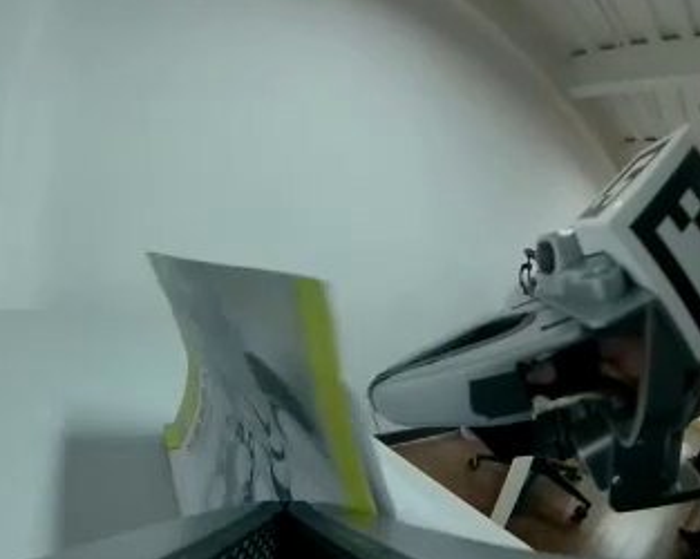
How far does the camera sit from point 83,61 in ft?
2.704

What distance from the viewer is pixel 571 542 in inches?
47.80

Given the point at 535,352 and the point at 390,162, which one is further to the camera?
the point at 390,162

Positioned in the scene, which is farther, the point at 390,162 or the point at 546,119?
the point at 546,119

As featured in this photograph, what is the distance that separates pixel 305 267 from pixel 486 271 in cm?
124.2

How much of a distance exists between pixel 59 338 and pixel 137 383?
27.7 centimetres

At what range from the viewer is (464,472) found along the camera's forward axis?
1.662 metres

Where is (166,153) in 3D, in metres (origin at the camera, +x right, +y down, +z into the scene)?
(-0.591, -0.448, 1.021)

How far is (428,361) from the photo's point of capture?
17.6cm

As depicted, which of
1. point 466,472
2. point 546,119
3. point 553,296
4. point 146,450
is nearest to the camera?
point 553,296

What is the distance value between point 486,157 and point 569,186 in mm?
1222

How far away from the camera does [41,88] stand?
754 millimetres

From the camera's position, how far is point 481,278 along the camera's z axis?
2.073m

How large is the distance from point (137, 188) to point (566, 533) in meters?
2.349

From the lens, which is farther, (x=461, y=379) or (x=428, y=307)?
(x=428, y=307)

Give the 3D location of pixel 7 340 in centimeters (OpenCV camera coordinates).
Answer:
(-58.2, 8.0, 39.4)

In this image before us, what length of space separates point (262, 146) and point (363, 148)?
0.464 meters

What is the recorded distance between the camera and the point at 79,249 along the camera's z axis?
0.870 meters

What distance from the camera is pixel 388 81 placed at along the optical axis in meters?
1.539

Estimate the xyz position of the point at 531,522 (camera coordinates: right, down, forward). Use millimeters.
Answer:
(937, 1110, 1326)

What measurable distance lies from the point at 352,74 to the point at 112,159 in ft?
3.393

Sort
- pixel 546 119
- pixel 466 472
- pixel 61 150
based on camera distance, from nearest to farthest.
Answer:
pixel 61 150 → pixel 466 472 → pixel 546 119

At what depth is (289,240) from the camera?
1.321 meters
